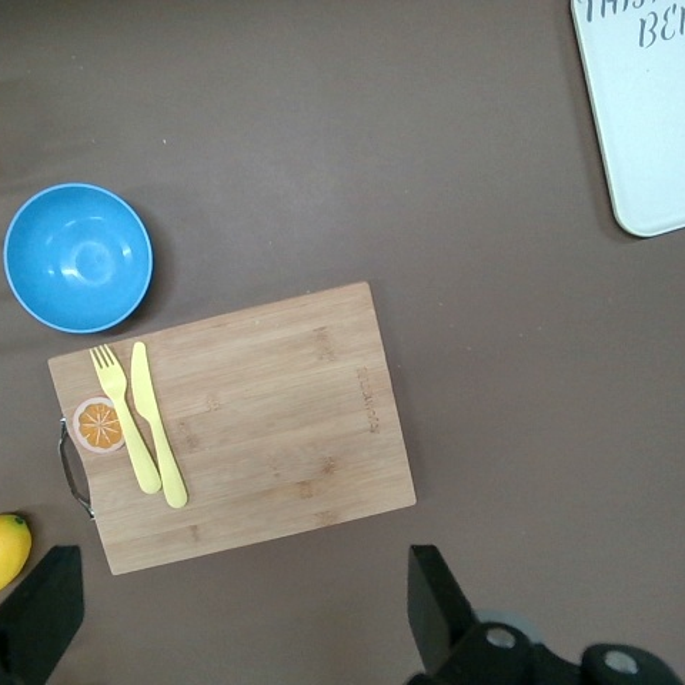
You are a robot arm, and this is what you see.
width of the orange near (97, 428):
4.6 centimeters.
